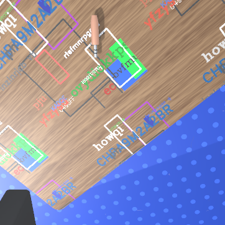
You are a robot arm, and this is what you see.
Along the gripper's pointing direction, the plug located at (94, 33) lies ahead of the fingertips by 0.252m.
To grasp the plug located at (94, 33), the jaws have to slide left.
